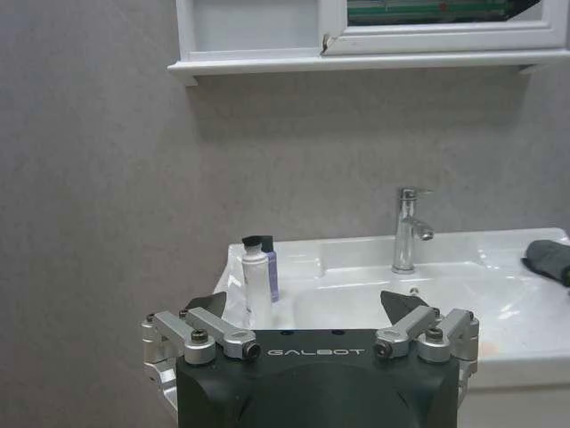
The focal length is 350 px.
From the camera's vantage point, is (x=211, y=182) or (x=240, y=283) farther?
(x=211, y=182)

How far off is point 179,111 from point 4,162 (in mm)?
418

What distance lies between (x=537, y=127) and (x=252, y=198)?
0.691 meters

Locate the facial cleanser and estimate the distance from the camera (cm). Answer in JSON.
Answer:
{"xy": [256, 286], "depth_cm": 51.4}

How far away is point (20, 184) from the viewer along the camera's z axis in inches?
31.30

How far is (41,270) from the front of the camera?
2.722 feet

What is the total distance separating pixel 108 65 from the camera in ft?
2.494

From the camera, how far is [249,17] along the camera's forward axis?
753 mm

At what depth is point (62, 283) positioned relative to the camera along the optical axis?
0.837m

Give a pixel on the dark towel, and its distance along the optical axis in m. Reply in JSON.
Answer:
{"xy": [549, 261], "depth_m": 0.712}

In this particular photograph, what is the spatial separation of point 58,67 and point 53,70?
1.3 cm

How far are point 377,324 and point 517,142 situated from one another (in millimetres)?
545

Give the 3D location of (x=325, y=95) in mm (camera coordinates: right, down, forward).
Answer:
(87, -275, 786)

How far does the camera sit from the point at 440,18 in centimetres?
68.9

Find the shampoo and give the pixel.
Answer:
(270, 267)

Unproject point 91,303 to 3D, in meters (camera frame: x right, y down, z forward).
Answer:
(-0.478, 0.209, 0.848)

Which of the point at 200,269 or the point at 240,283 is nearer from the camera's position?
the point at 240,283

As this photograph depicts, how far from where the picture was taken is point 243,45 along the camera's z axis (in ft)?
2.501

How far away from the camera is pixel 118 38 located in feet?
2.467
